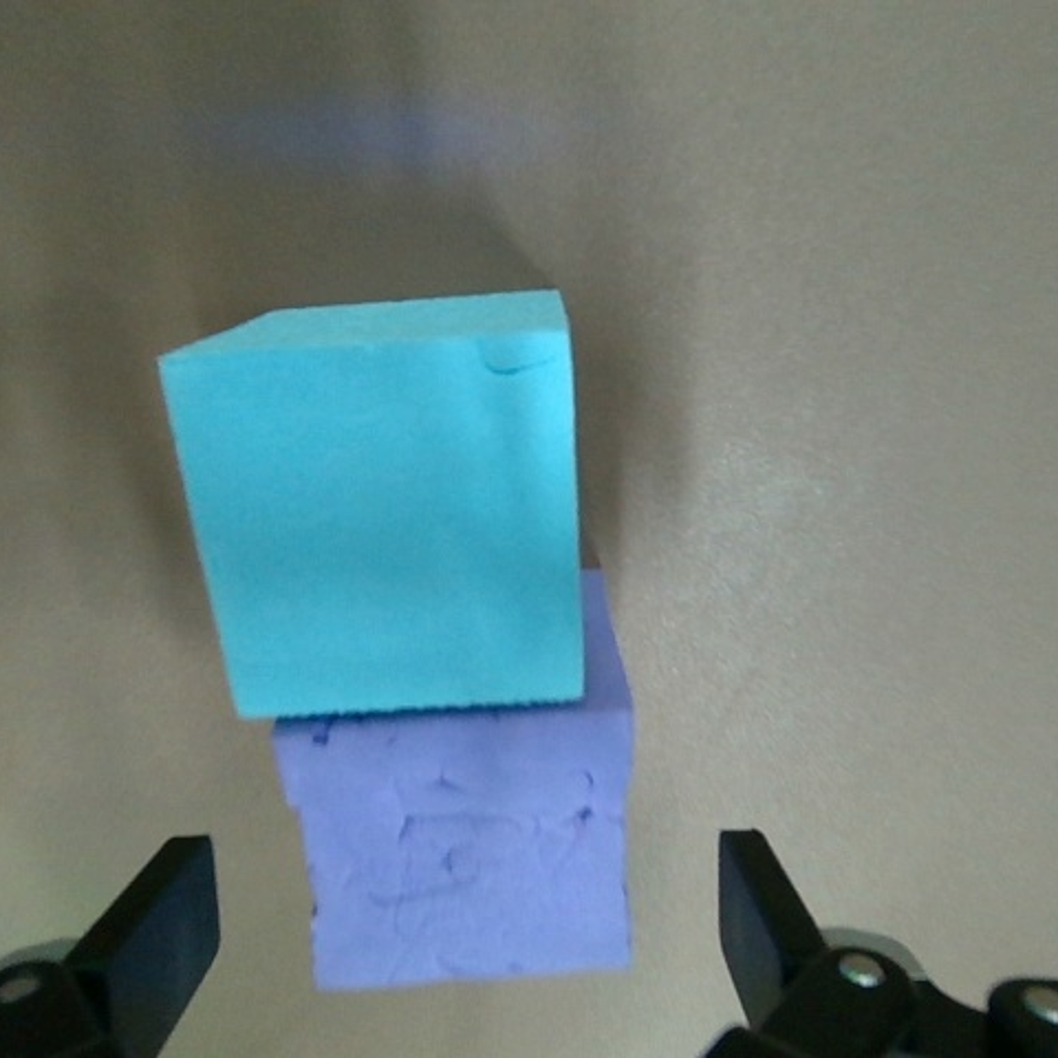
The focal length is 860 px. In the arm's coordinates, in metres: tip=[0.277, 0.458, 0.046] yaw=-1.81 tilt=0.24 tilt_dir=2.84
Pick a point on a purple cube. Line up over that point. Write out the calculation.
Purple cube: pixel (461, 836)
Going straight down, the gripper lands at: (469, 843)
Error right in the image: about 0.000 m
Error up in the image: about 0.010 m
Image right, in the arm's axes = (cos(yaw), sin(yaw)) = (cos(-1.81), sin(-1.81)) = (-0.237, -0.972)
Image up, in the arm's axes = (-sin(yaw), cos(yaw)) = (0.972, -0.237)
Move = error right * image right + error up * image up = 0.000 * (-0.237, -0.972) + 0.010 * (0.972, -0.237) = (0.010, -0.002) m
Goal = tip + move = (0.277, 0.458) + (0.010, -0.002) = (0.287, 0.456) m
Length of the move = sqrt(0.010^2 + (-0.002)^2) = 0.010 m
Lined up to begin with (within 0.02 m)? 0.010 < 0.02, so yes
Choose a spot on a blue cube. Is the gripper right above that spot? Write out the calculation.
Blue cube: pixel (378, 508)
Going straight down, the gripper lands at: (469, 843)
Error right in the image: about -0.011 m
Error up in the image: about 0.071 m
Image right, in the arm's axes = (cos(yaw), sin(yaw)) = (cos(-1.81), sin(-1.81)) = (-0.237, -0.972)
Image up, in the arm's axes = (-sin(yaw), cos(yaw)) = (0.972, -0.237)
Move = error right * image right + error up * image up = -0.011 * (-0.237, -0.972) + 0.071 * (0.972, -0.237) = (0.072, -0.006) m
Goal = tip + move = (0.277, 0.458) + (0.072, -0.006) = (0.349, 0.452) m
Length of the move = sqrt(0.072^2 + (-0.006)^2) = 0.072 m
Lined up (within 0.02 m)? 0.072 >= 0.02, so no
